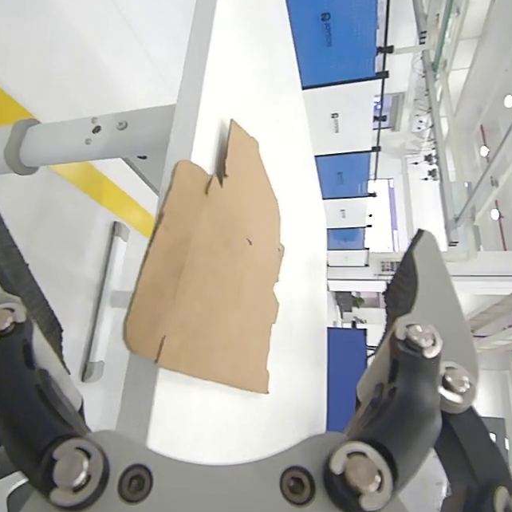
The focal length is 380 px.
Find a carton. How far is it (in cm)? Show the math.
Pixel: (213, 265)
Edge pixels: (193, 377), (225, 128)
Size in pixels = √((225 - 193)² + (377 - 128)²) = 251 px
Real size ≈ 14.6 cm
Depth = focal length × real size / size in pixels = 380 × 14.6 / 251 = 22.1 cm
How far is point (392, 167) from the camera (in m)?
7.889
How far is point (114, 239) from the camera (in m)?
1.298
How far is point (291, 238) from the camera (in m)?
0.512
